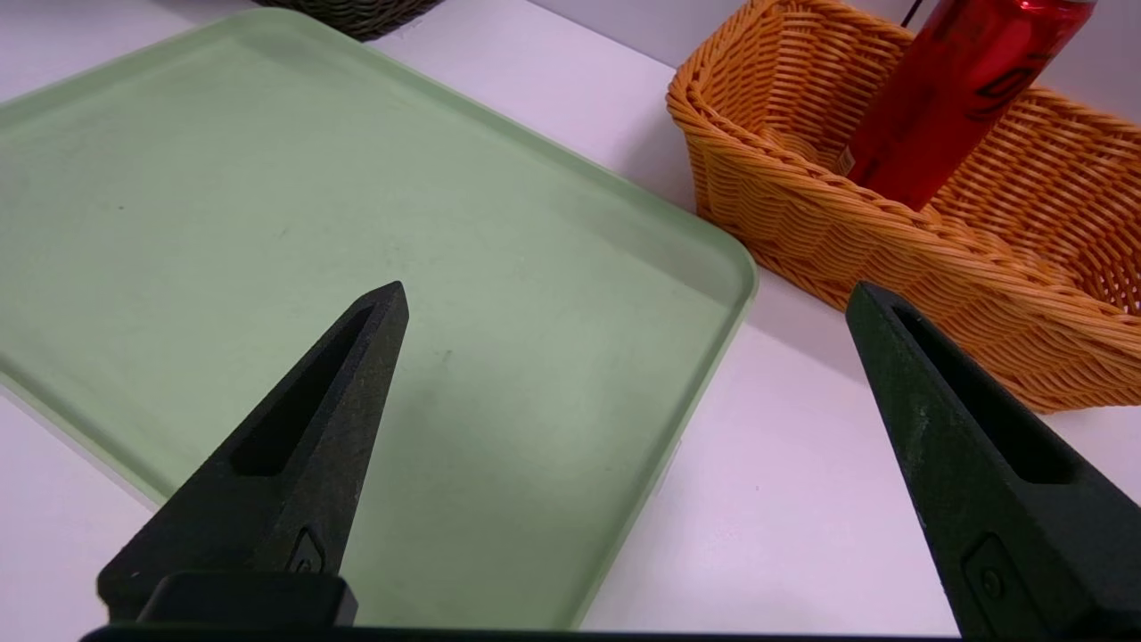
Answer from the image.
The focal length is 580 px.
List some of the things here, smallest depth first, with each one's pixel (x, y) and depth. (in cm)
1. red can: [971, 59]; 25.8 cm
2. green tray: [182, 218]; 28.8 cm
3. orange wicker basket: [1029, 258]; 36.0 cm

